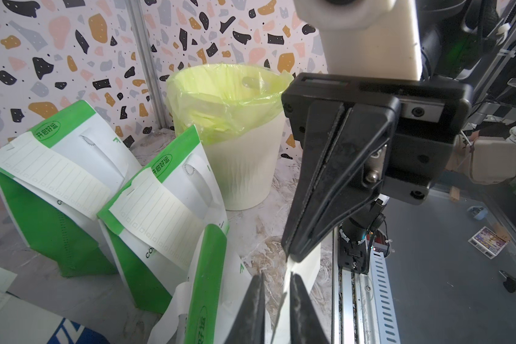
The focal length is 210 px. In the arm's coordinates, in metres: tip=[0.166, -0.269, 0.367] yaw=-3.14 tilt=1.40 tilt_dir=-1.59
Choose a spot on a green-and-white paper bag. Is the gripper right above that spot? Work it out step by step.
Green-and-white paper bag: at (157, 216)
Spot straight below the gripper: below the image
Gap right in the image ≈ -0.147 m
Gap up in the image ≈ 0.135 m
Image right, in the arm's axes = (cos(yaw), sin(yaw)) = (cos(-3.14), sin(-3.14)) = (-1.000, -0.002)
Image up, in the arm's axes = (-sin(yaw), cos(yaw)) = (0.002, -1.000)
Move = gap right × image right + gap up × image up = -0.147 × (-1.000, -0.002) + 0.135 × (0.002, -1.000) = (0.147, -0.135) m
Goal = tip + move = (0.166, -0.269) + (0.147, -0.135) = (0.313, -0.404) m
Length of the move = √(0.147² + (-0.135)²) = 0.200 m
Lined up (within 0.02 m)? 0.200 ≥ 0.02, so no
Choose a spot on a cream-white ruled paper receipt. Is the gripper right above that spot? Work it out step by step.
Cream-white ruled paper receipt: at (38, 157)
Spot straight below the gripper: below the image
Gap right in the image ≈ -0.347 m
Gap up in the image ≈ 0.208 m
Image right, in the arm's axes = (cos(yaw), sin(yaw)) = (cos(-3.14), sin(-3.14)) = (-1.000, -0.002)
Image up, in the arm's axes = (-sin(yaw), cos(yaw)) = (0.002, -1.000)
Move = gap right × image right + gap up × image up = -0.347 × (-1.000, -0.002) + 0.208 × (0.002, -1.000) = (0.347, -0.207) m
Goal = tip + move = (0.166, -0.269) + (0.347, -0.207) = (0.513, -0.476) m
Length of the move = √(0.347² + (-0.207)²) = 0.404 m
Lined up (within 0.02 m)? 0.404 ≥ 0.02, so no
